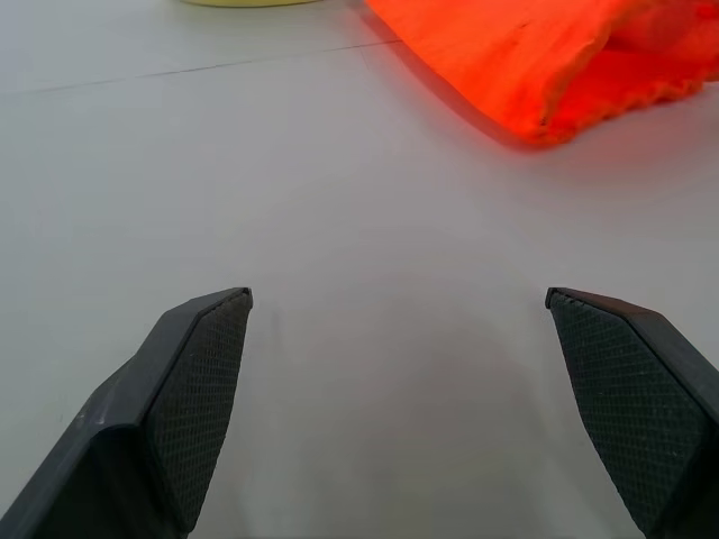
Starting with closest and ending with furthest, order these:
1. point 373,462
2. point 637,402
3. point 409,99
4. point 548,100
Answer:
point 637,402 < point 373,462 < point 548,100 < point 409,99

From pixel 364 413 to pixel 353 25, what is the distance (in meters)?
0.245

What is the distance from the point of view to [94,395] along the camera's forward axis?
0.063 meters

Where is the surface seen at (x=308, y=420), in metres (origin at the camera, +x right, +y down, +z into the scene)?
(-0.011, 0.031, 0.092)

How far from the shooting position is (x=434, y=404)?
0.096 m

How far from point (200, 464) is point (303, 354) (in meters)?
0.036

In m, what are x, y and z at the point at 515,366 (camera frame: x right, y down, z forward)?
(0.035, 0.022, 0.099)

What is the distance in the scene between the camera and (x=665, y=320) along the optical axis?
0.240 feet

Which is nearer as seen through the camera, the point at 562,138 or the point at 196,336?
the point at 196,336

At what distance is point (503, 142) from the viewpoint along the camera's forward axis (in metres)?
0.175

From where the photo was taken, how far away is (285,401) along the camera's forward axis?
93 millimetres

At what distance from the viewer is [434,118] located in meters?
0.187

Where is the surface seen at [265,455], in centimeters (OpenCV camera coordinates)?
(-1.9, 3.7, 8.7)

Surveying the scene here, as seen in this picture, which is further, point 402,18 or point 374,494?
point 402,18

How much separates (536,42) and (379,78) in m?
0.077

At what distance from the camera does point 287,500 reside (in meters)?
0.084

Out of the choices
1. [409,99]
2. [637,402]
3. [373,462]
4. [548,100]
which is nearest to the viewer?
[637,402]

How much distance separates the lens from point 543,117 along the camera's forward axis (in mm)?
155

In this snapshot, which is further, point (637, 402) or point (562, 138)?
point (562, 138)

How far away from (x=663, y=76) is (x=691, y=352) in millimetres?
171

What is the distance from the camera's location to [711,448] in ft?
0.186

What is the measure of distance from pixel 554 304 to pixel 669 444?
0.040m

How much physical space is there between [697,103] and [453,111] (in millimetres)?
101
